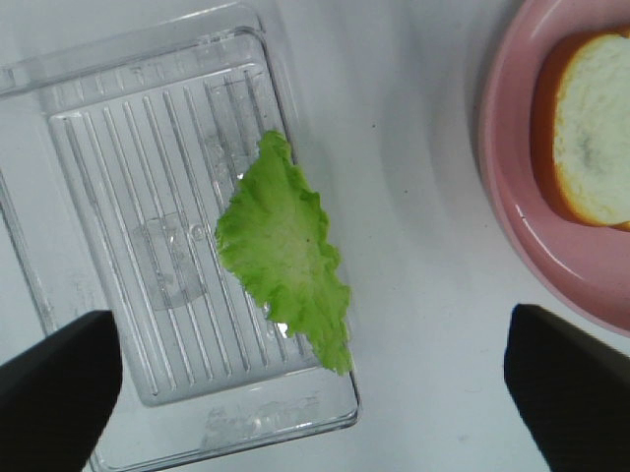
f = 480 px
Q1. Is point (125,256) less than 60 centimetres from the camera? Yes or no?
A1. yes

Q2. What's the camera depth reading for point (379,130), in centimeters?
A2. 25.6 centimetres

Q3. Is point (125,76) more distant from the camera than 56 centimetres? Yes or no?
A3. no

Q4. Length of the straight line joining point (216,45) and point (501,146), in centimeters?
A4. 15.4 centimetres

